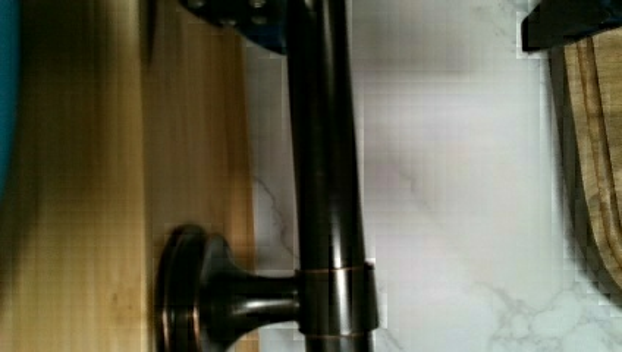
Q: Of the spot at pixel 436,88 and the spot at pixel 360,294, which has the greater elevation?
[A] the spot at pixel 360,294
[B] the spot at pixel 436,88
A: [A]
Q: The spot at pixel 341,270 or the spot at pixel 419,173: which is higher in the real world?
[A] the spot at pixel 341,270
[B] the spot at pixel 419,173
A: [A]
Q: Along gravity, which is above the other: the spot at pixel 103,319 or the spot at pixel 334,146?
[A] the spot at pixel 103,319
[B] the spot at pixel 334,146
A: [A]
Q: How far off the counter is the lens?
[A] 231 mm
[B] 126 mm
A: [A]
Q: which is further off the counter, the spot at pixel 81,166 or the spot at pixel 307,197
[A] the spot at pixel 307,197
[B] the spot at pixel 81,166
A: [B]
